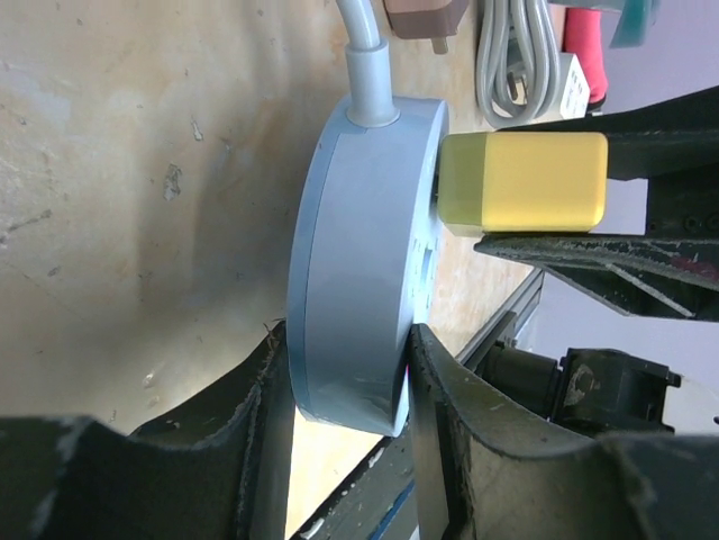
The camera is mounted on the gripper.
Query: how far away is the point at (554, 110) from the camera in this shot
Give it in mm.
Result: approx. 403 millimeters
Query: The point at (487, 390) vs the point at (487, 248): is the first one farther from the camera?
Result: no
Query: does the point at (17, 327) exceed 200 millimeters in distance from the camera
Result: no
Query: How far does the point at (453, 188) lie from the point of view of this shot (mm)?
Result: approx. 142 millimeters
Query: From the viewpoint of this shot, is the point at (495, 96) under 670 millimeters away?
Result: yes
Query: distance from camera to the point at (35, 388) (mm)?
Result: approx. 102 millimeters
